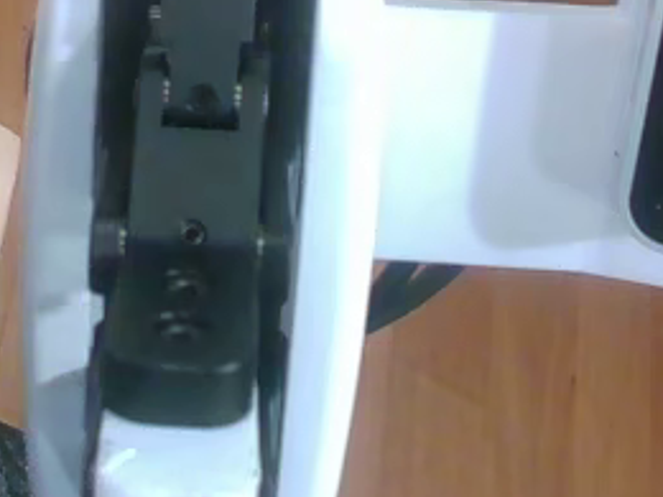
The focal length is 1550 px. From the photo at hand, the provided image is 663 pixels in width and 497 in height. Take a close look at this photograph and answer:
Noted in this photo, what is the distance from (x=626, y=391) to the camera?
8.663ft

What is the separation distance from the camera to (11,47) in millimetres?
1891

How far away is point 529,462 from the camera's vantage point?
238.2 cm

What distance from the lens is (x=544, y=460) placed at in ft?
7.909

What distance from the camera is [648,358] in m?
2.727
